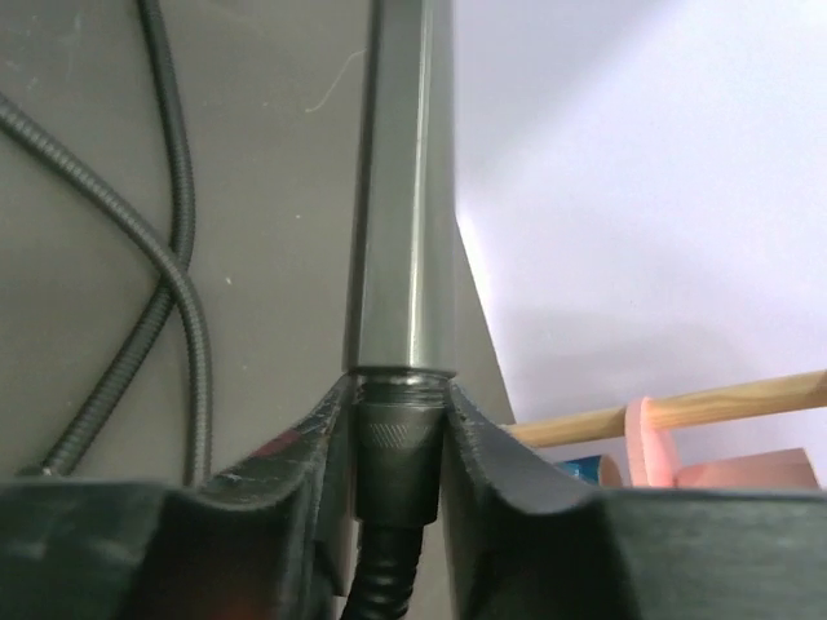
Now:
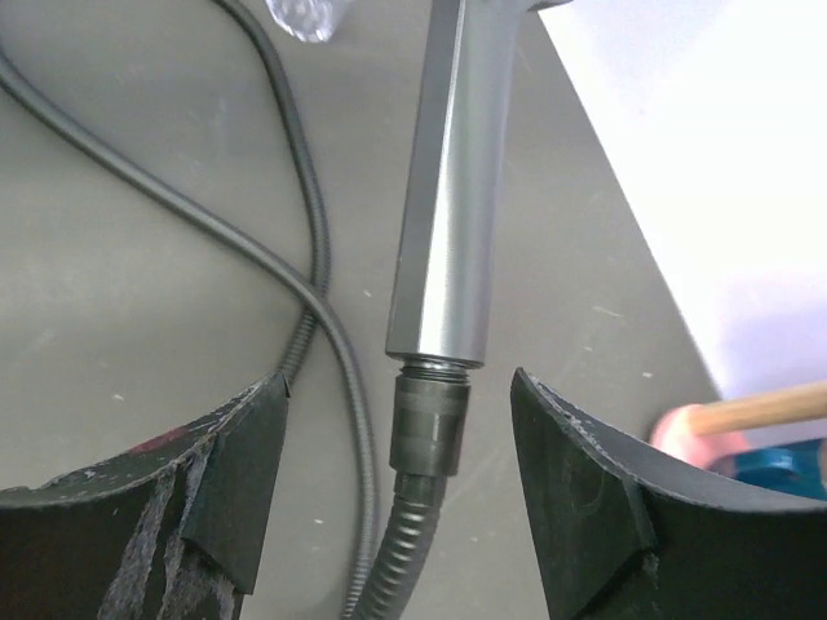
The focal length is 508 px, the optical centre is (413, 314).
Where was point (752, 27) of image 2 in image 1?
[573, 118]
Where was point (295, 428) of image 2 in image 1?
[133, 422]
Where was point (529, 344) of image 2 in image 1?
hidden
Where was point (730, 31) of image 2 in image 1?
[558, 116]
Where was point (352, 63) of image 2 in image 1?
[233, 30]
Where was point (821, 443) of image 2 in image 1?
[599, 459]
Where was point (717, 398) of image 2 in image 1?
[514, 420]
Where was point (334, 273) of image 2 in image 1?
[194, 249]
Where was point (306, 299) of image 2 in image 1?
[167, 271]
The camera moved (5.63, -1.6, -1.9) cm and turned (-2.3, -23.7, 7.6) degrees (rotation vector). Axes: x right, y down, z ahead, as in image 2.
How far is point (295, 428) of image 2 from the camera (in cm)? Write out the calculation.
Match in image 1: (133, 422)
Lens distortion: small
Without the rotation = (133, 422) rotated by (2.3, 23.7, -7.6) degrees = (381, 408)
Parallax in x = 381 - 295 = 86 px
Pixels from centre = 381 - 413 = -32 px
Depth = (focal length * move right - pixels from centre * move ahead) / parallax = (508 * 5.63 - (-32) * (-1.9)) / 86 = (2860.04 - 60.8) / 86 = 2799.24 / 86 = 32.5 cm
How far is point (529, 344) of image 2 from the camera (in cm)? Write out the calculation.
Match in image 1: hidden, so can't triangulate
Estimated depth ≈ 46.8 cm
